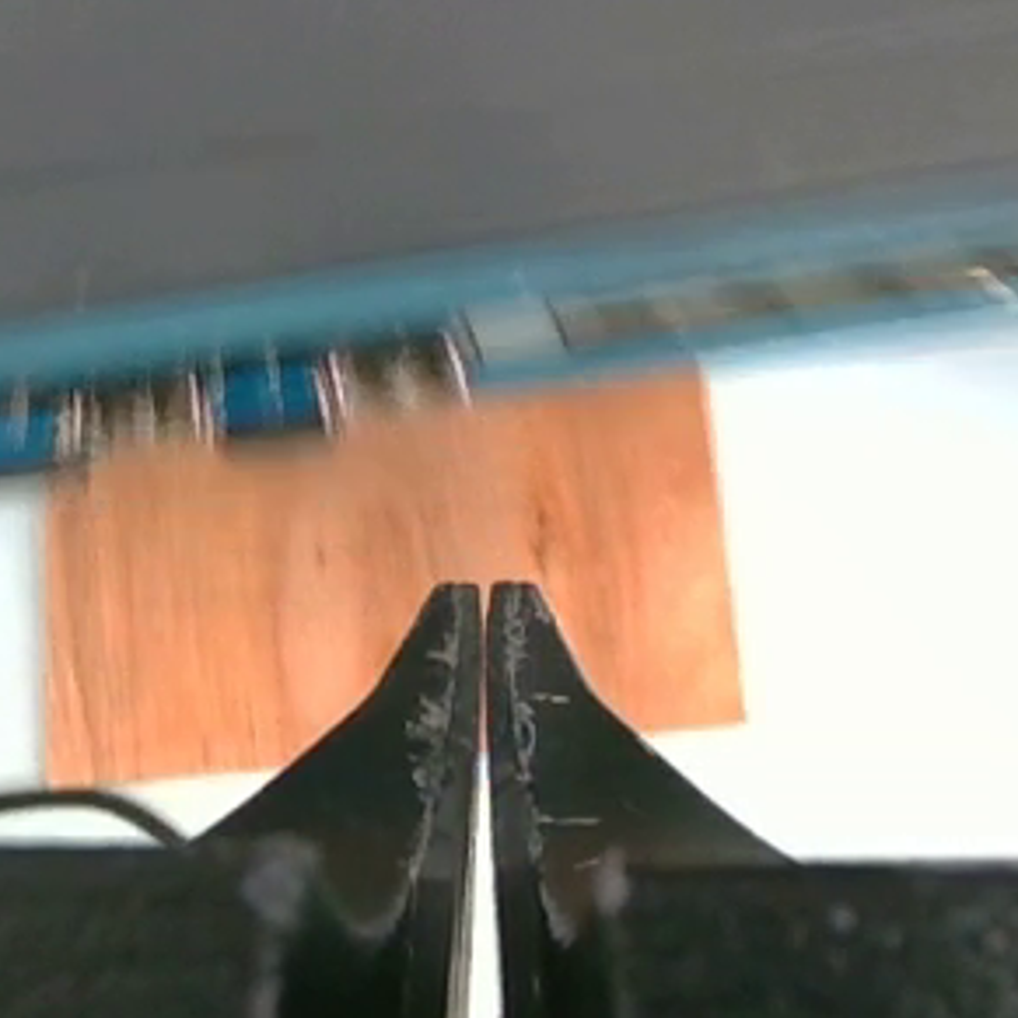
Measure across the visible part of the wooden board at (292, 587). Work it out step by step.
Actual span ~ 21.8 cm
Edge pixels: (50, 612), (721, 545)
Span in pixels = sqrt((721 - 50)**2 + (612 - 545)**2) = 674 px
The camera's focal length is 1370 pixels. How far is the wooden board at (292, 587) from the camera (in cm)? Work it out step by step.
Distance = focal length * actual span / span in pixels = 1370 * 21.8 / 674 = 44.3 cm
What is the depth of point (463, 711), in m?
0.106
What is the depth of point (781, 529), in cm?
44.8
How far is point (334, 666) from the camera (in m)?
0.434
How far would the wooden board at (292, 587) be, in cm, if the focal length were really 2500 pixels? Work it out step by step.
Distance = focal length * actual span / span in pixels = 2500 * 21.8 / 674 = 80.9 cm
